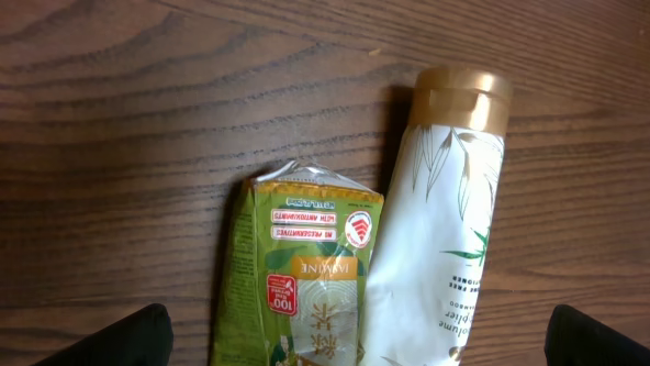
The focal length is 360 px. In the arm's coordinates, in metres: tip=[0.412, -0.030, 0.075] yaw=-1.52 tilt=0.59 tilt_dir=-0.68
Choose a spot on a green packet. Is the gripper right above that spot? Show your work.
Green packet: pixel (305, 212)
Where the gripper would land: (306, 288)
Gap right in the image ≈ -0.001 m
Gap up in the image ≈ 0.027 m
Image right, in the arm's axes = (cos(yaw), sin(yaw)) = (cos(-1.52), sin(-1.52)) = (0.051, -0.999)
Image up, in the arm's axes = (-sin(yaw), cos(yaw)) = (0.999, 0.051)
Move = gap right × image right + gap up × image up = -0.001 × (0.051, -0.999) + 0.027 × (0.999, 0.051) = (0.027, 0.002) m
Target = tip + move = (0.412, -0.030) + (0.027, 0.002) = (0.439, -0.028) m
Length of the move = √(0.027² + 0.002²) = 0.027 m
Lined up (within 0.02 m)? 0.027 ≥ 0.02, so no
